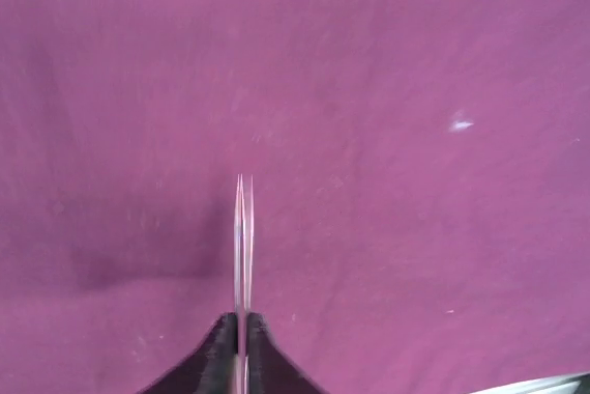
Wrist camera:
Could you tell me how far to the left or right the cloth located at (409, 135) is from the fingers, in cm?
6.9 centimetres right
Report the depth value at the cloth. Use cm.
16.8 centimetres
